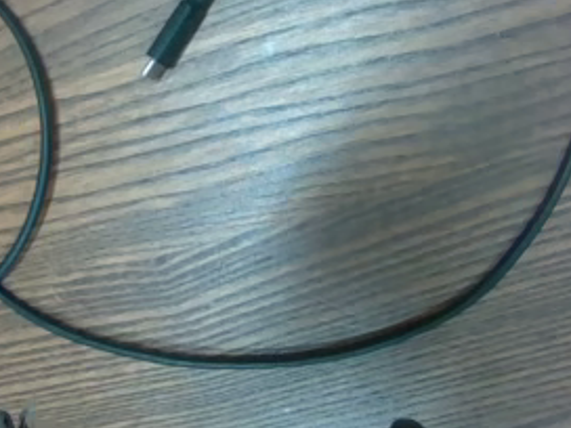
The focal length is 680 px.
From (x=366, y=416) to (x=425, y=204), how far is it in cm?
8.2

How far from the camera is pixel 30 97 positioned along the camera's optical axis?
9.90 inches

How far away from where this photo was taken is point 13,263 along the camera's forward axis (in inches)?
10.24

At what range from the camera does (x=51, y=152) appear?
25.4cm

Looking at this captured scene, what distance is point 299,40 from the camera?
24.0cm

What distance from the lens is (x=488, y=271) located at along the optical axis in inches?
9.68

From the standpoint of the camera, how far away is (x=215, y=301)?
10.10 inches

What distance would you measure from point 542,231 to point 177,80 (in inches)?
5.44

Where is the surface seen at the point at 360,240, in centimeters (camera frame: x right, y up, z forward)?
(2.6, -0.9, 24.8)

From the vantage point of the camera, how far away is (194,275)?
0.839 ft

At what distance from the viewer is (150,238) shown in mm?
255

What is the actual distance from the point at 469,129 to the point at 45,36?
0.157 meters

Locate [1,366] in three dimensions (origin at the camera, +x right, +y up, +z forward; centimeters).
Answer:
(-11.7, -6.2, 26.9)

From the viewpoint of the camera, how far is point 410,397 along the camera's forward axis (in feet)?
0.837

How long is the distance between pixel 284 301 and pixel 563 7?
13.7 cm

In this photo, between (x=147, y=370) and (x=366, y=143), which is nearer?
(x=366, y=143)

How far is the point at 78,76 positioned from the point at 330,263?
0.382ft

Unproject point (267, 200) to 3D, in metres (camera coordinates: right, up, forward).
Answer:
(-0.007, 0.005, 0.249)

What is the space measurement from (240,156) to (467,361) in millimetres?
110

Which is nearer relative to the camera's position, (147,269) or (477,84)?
(477,84)

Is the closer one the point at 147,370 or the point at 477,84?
the point at 477,84
